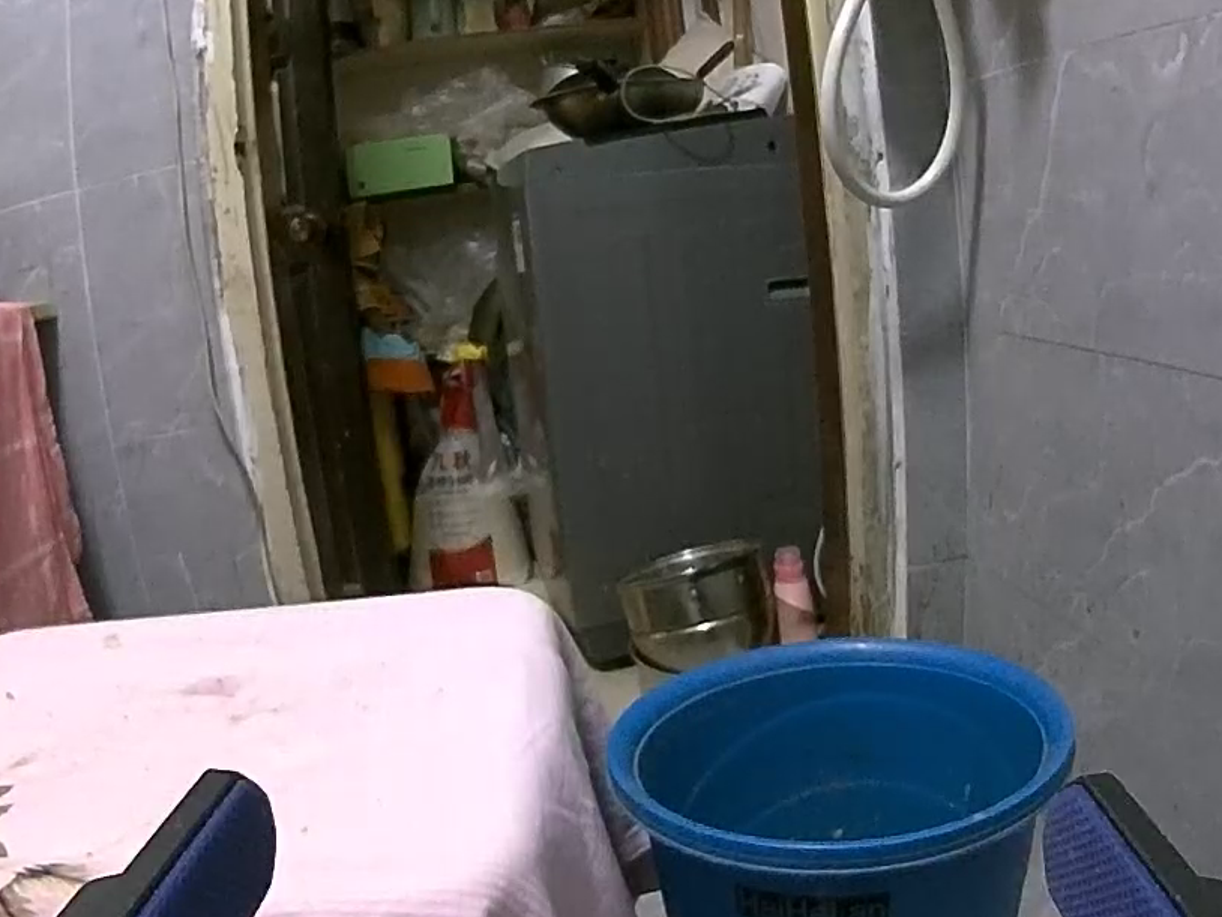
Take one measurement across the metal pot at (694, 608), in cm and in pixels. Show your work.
True span ~ 20.4 cm
Opposite edges: (627, 625), (769, 585)
Span in pixels = sqrt((769 - 627)**2 + (625 - 585)**2) = 148 px
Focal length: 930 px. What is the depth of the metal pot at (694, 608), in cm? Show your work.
Depth = focal length * true span / span in pixels = 930 * 20.4 / 148 = 128.2 cm
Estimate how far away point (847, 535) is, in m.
1.184
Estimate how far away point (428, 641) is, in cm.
52.3
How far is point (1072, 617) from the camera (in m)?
0.907
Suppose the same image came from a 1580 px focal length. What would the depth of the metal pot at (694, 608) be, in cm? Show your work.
Depth = focal length * true span / span in pixels = 1580 * 20.4 / 148 = 217.8 cm
